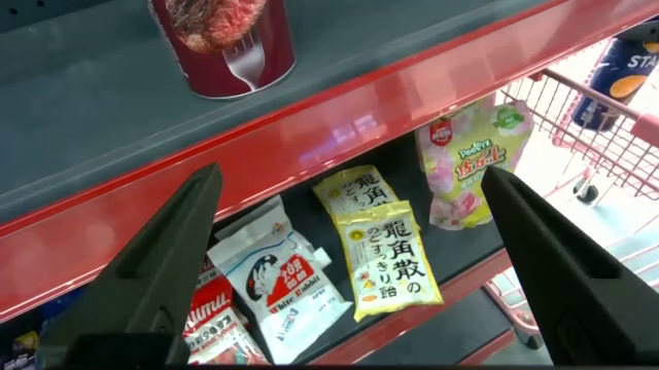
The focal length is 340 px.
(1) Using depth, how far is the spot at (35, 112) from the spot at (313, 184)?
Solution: approximately 486 millimetres
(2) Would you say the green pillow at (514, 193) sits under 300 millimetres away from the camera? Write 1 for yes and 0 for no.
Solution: green pillow not visible
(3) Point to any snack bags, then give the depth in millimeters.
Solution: (386, 267), 530 millimetres
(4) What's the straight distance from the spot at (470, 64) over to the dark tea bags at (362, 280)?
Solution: not in the image
